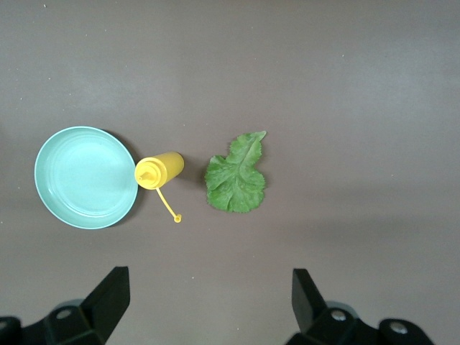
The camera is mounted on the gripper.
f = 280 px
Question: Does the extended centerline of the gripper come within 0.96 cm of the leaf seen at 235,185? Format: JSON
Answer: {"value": false}

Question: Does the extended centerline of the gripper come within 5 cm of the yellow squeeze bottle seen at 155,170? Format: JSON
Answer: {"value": false}

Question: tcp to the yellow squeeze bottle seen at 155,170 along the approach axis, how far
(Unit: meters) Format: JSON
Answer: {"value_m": 0.231}

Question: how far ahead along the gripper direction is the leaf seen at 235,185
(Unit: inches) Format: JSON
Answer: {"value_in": 14.7}

